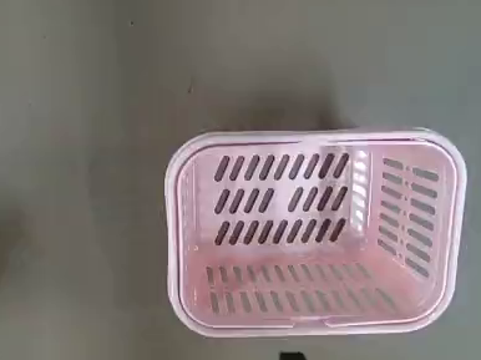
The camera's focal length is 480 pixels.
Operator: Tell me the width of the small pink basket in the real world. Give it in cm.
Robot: 19.5 centimetres
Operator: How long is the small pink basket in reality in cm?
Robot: 27.5 centimetres
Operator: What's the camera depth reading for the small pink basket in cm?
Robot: 60.7 centimetres
